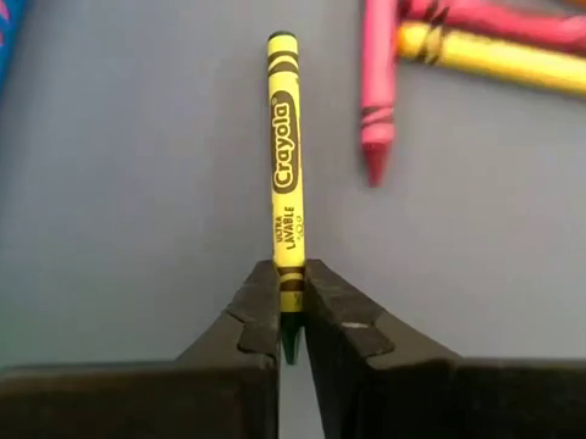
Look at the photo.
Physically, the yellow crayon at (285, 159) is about 0.09 m in length.
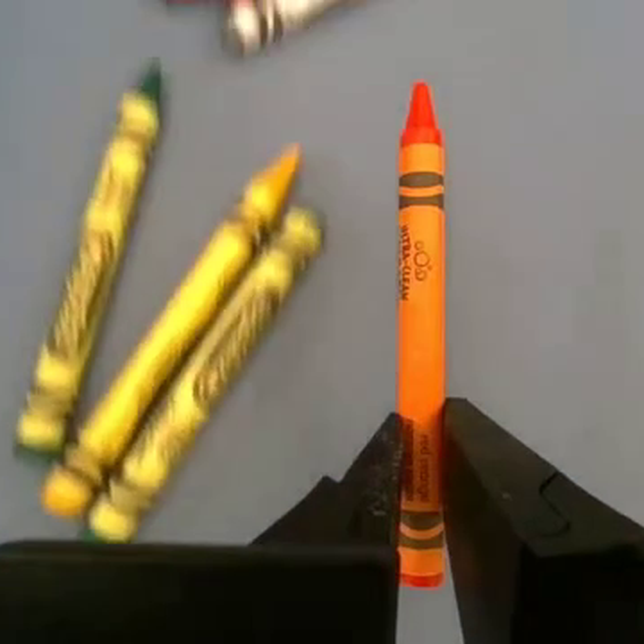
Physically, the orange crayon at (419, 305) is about 0.09 m in length.
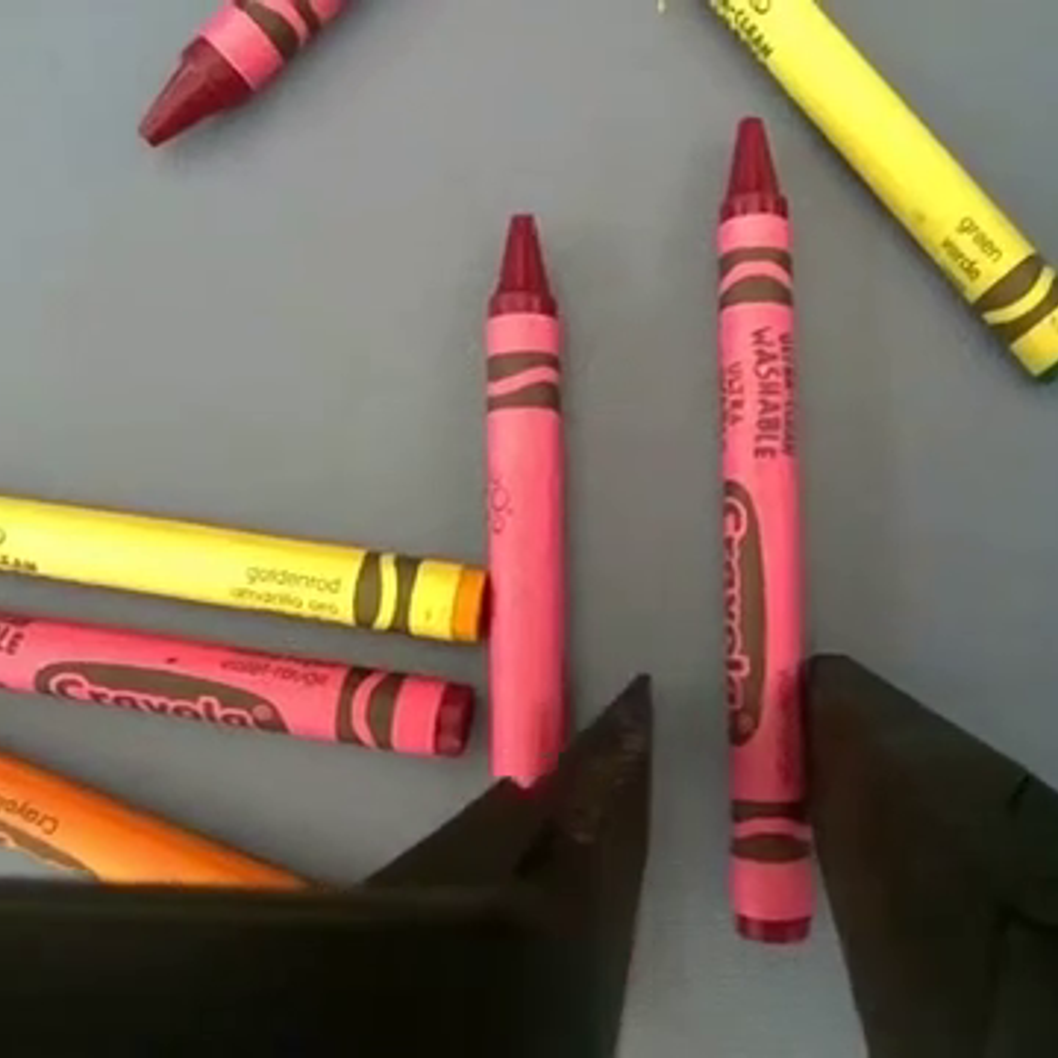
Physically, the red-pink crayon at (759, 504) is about 0.09 m in length.
